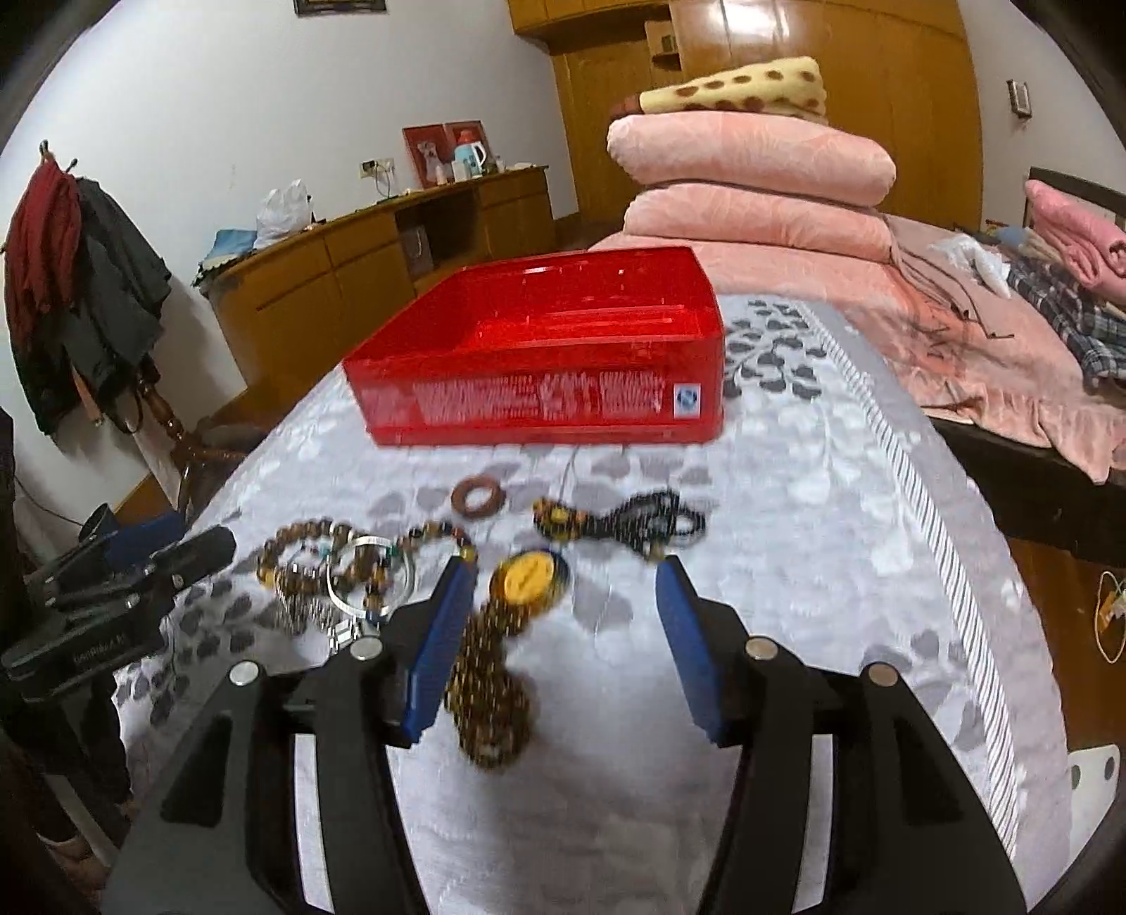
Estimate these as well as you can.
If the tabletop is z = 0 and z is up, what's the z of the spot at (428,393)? Approx. 0.041 metres.
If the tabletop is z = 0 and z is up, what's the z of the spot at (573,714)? Approx. 0.000 metres.
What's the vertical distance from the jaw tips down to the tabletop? Approx. 0.049 metres.
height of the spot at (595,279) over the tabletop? Approx. 0.036 metres.
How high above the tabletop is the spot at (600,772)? Approx. 0.000 metres.
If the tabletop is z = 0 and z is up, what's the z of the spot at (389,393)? Approx. 0.044 metres.
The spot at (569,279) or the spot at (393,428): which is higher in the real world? The spot at (569,279).
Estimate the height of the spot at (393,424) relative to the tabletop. Approx. 0.020 metres.
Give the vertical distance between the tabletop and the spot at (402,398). Approx. 0.040 metres.
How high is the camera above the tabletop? Approx. 0.159 metres.
